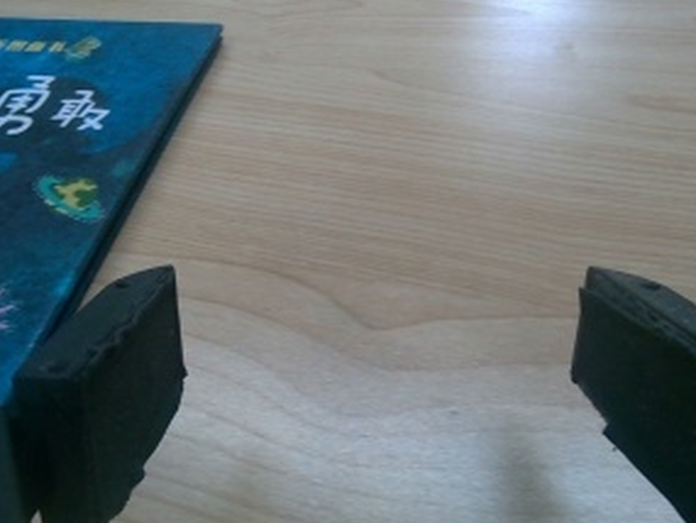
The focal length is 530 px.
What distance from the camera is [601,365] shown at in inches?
3.34

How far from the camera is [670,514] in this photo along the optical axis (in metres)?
0.114

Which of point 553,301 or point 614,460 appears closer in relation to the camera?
point 614,460

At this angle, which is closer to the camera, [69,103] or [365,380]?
[365,380]

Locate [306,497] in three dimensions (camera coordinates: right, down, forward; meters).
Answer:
(-0.009, 0.053, 0.118)

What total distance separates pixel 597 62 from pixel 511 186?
0.077 m

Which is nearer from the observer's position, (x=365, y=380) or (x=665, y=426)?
(x=665, y=426)

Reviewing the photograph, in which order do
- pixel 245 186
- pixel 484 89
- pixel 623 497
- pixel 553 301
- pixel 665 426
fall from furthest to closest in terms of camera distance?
pixel 484 89, pixel 245 186, pixel 553 301, pixel 623 497, pixel 665 426

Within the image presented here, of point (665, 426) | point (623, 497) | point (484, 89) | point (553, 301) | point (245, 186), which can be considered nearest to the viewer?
point (665, 426)

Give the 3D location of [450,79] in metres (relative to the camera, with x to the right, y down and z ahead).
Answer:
(0.039, -0.069, 0.204)

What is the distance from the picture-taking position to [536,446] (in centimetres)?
12.3

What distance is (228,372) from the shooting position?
137 mm

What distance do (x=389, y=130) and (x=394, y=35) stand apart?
0.198ft

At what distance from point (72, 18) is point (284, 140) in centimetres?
14.6

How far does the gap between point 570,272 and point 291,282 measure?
7.8cm

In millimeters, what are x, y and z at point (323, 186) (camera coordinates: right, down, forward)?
(-8, -24, 174)

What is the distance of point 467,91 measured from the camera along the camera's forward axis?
199 mm

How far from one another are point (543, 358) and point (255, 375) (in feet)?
0.241

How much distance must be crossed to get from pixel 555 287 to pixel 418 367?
0.149 feet

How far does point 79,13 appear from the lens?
0.251 m

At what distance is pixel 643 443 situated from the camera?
0.077 meters

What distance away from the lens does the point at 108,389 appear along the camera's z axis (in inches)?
2.61

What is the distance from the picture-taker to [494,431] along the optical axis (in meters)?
0.125
